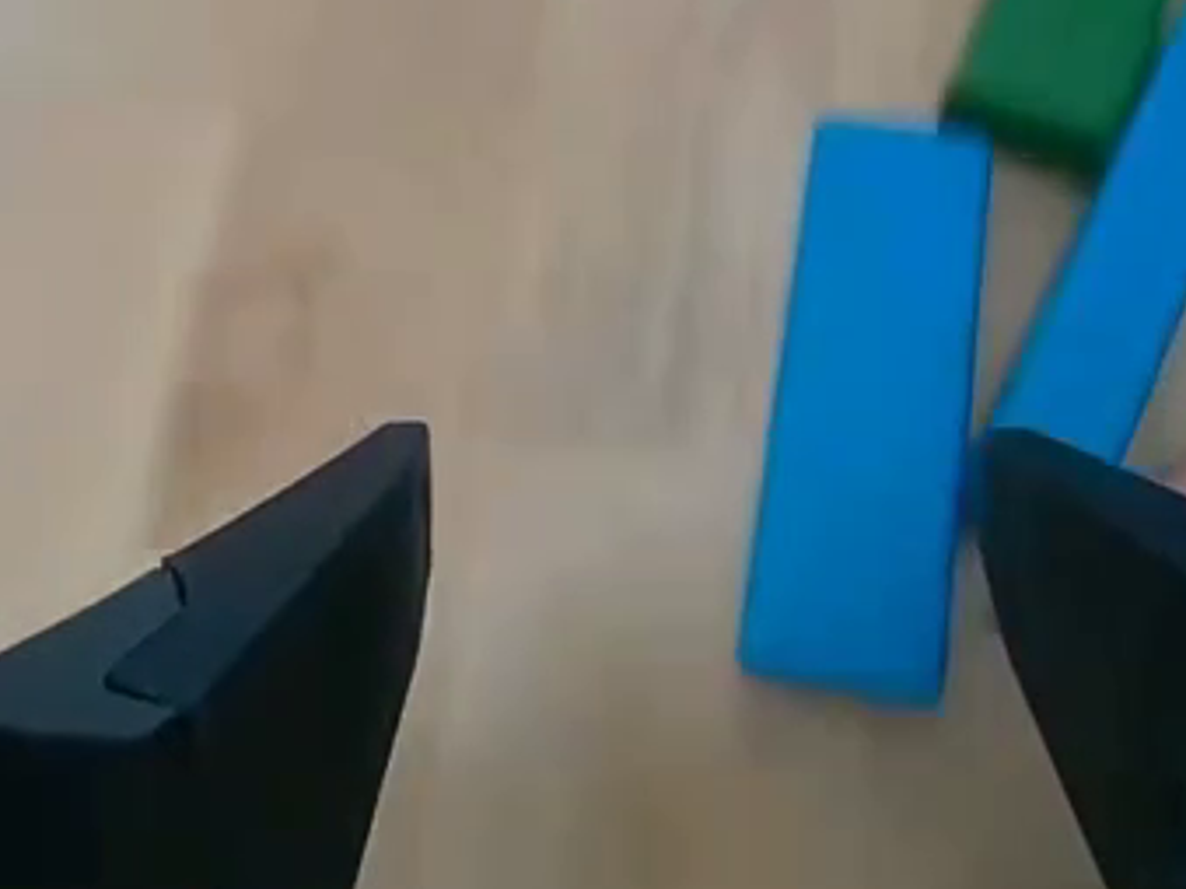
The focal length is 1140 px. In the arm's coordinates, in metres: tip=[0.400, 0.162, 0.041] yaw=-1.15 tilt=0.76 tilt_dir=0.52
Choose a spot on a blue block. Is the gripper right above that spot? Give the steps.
Blue block: at (862, 411)
Spot straight below the gripper: (721, 573)
Offset right in the picture ≈ 0.019 m
Offset up in the picture ≈ 0.017 m
Picture right, in the arm's axes = (cos(yaw), sin(yaw)) = (cos(-1.15), sin(-1.15)) = (0.408, -0.913)
Picture up, in the arm's axes = (-sin(yaw), cos(yaw)) = (0.913, 0.408)
Move = offset right · picture right + offset up · picture up = 0.019 · (0.408, -0.913) + 0.017 · (0.913, 0.408) = (0.023, -0.010) m
Target = tip + move = (0.400, 0.162) + (0.023, -0.010) = (0.423, 0.152) m
Distance to move = √(0.023² + (-0.010)²) = 0.025 m
Lined up (within 0.02 m)? 0.025 ≥ 0.02, so no
